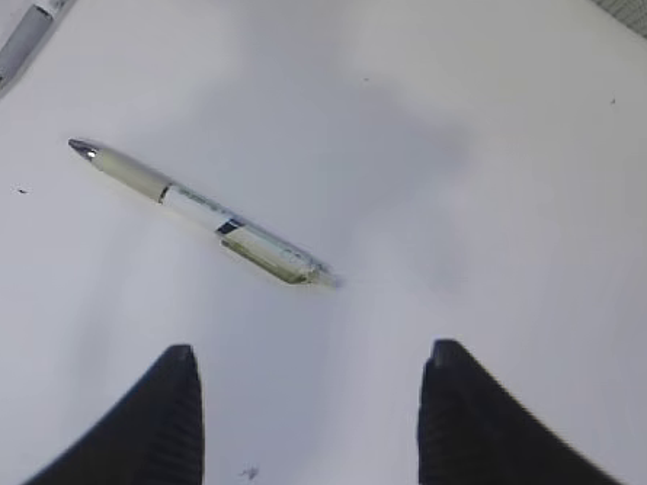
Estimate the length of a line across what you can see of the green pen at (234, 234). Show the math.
Physical size ~ 14.9 cm
Opposite edges: (69, 144), (332, 287)
Apparent size = sqrt((332 - 69)**2 + (287 - 144)**2) = 299 px
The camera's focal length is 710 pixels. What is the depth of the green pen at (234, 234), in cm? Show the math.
Depth = focal length * physical size / apparent size = 710 * 14.9 / 299 = 35.4 cm
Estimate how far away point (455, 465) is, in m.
0.097
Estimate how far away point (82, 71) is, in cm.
36.7
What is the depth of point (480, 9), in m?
0.378
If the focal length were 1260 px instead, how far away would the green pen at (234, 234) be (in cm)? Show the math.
Depth = focal length * physical size / apparent size = 1260 * 14.9 / 299 = 62.8 cm
